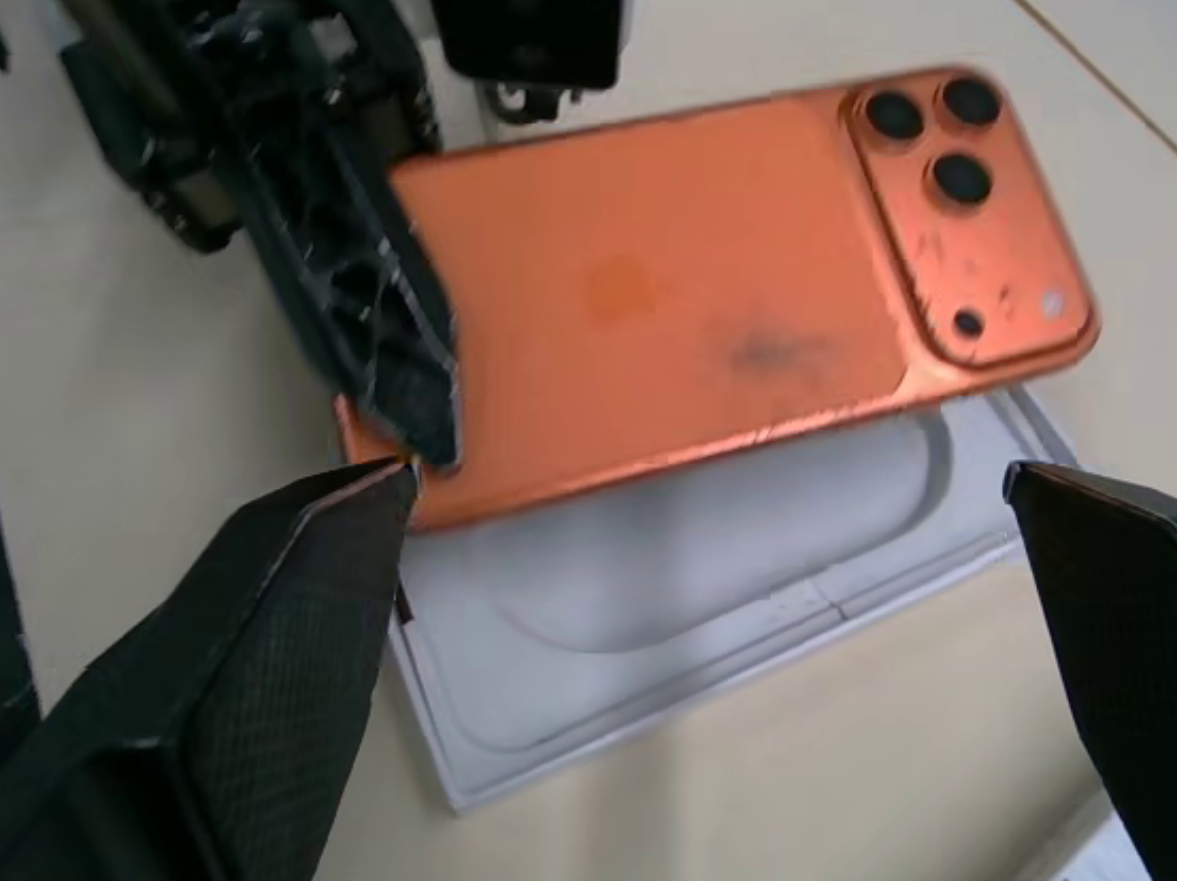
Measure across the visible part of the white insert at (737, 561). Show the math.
Physical span ≈ 17.8 cm
Edges: (408, 685), (1060, 441)
Span in the image = sqrt((1060 - 408)^2 + (685 - 441)^2) = 696 px
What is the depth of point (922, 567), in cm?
20.6
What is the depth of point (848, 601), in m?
0.20
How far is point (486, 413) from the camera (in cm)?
14.1
